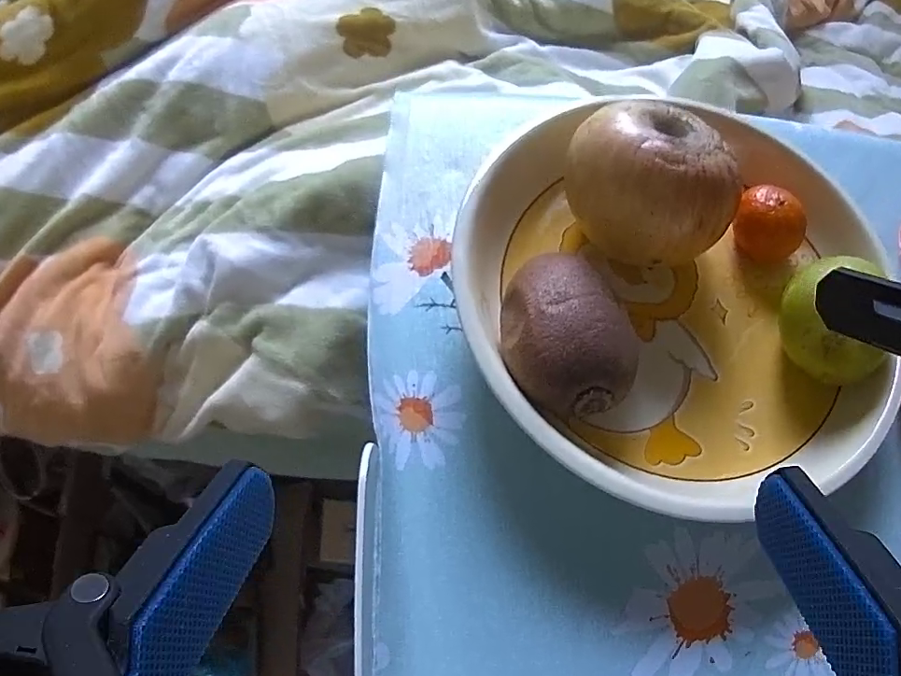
### Swiping on a touchscreen showing this image from the kiwi straight over to the green apple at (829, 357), would the swipe go right or left?
right

### If a person described the kiwi as being to the left of the green apple here, did they make an error?
no

